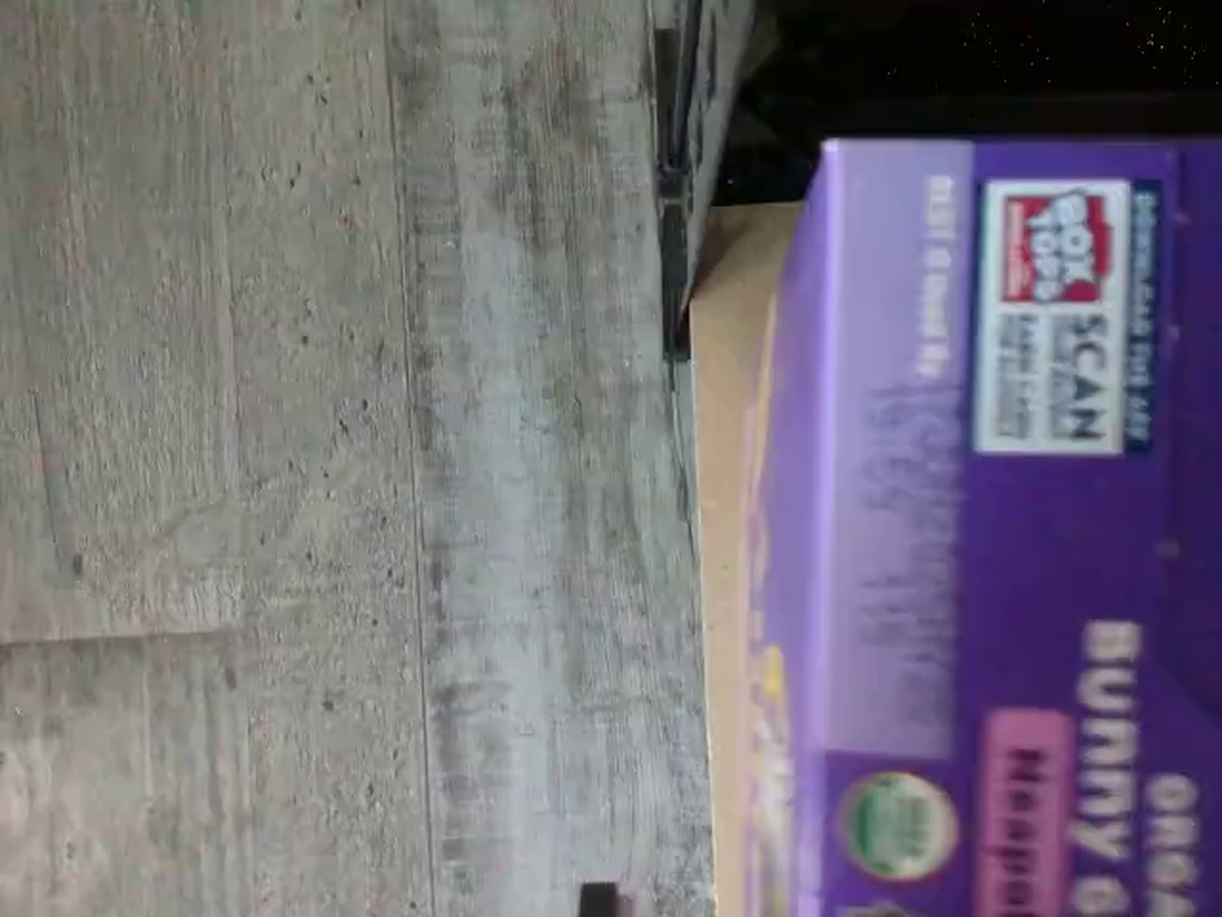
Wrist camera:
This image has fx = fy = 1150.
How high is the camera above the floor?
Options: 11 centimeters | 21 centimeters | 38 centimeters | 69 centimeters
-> 38 centimeters
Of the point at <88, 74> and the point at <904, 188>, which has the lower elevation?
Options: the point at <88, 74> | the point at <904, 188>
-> the point at <88, 74>
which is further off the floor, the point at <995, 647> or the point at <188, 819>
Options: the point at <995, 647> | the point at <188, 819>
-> the point at <995, 647>
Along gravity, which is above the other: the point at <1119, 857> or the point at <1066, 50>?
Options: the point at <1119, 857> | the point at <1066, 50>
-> the point at <1119, 857>
